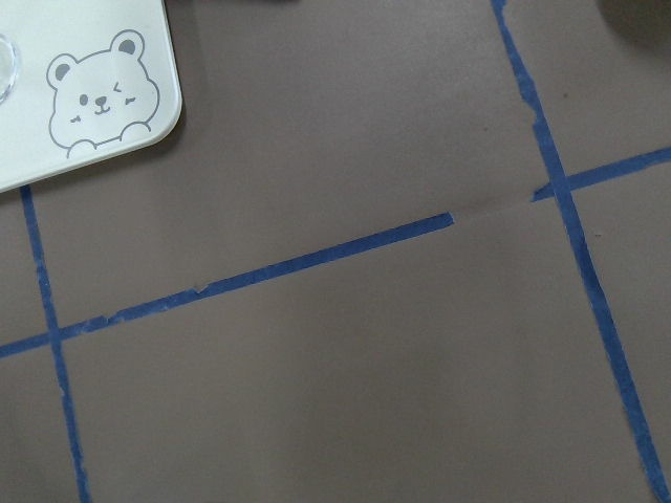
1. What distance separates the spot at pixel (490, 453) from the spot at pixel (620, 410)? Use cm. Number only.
8.5
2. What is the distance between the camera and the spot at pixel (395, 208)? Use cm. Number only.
34.1
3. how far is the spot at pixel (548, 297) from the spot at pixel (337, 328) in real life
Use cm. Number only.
14.3
